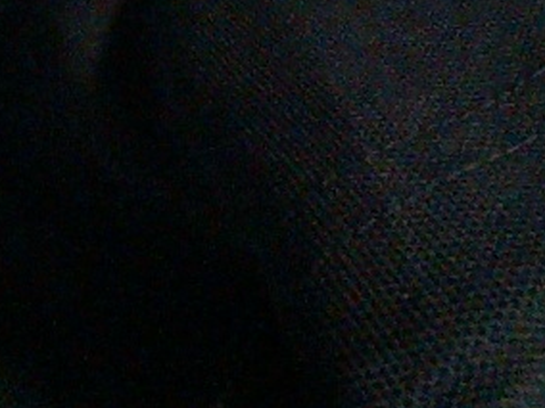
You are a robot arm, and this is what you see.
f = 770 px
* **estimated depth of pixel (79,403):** 9.6 centimeters
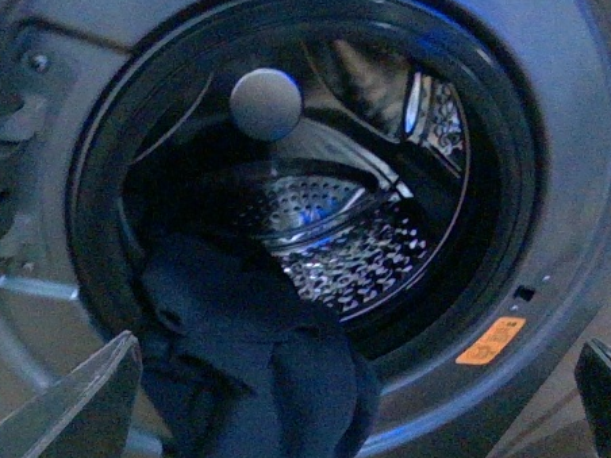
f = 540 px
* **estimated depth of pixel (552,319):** 49.0 centimeters
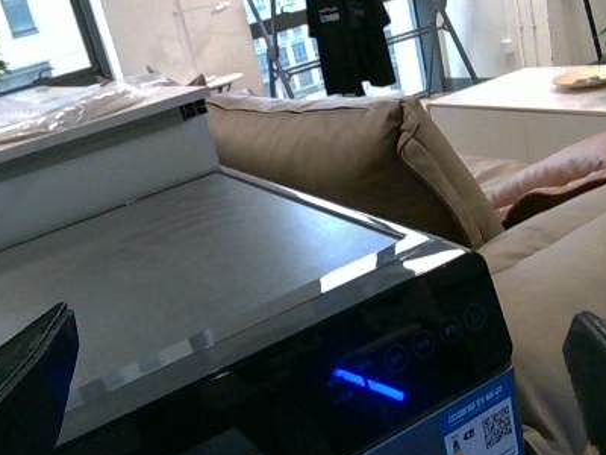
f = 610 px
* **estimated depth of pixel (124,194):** 74.9 centimeters
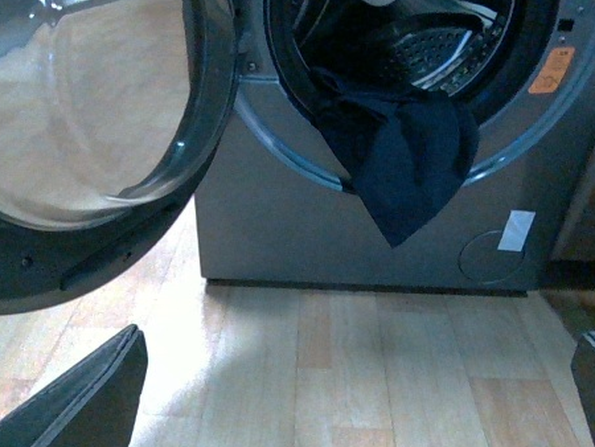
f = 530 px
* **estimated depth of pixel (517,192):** 88.9 centimeters
